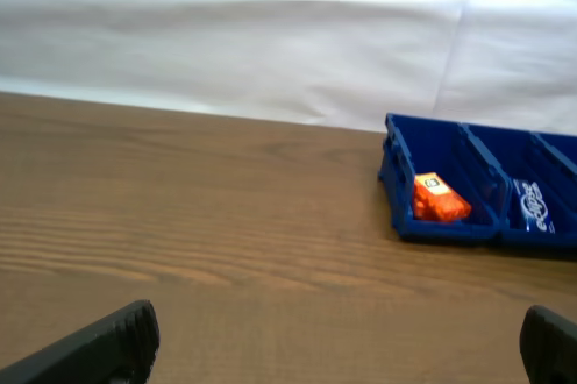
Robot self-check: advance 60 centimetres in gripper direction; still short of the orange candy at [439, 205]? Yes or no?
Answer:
no
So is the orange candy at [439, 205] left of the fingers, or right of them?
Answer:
right
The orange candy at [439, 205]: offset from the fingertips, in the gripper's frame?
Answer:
9.2 centimetres to the right; 11.4 centimetres down; 27.3 centimetres forward
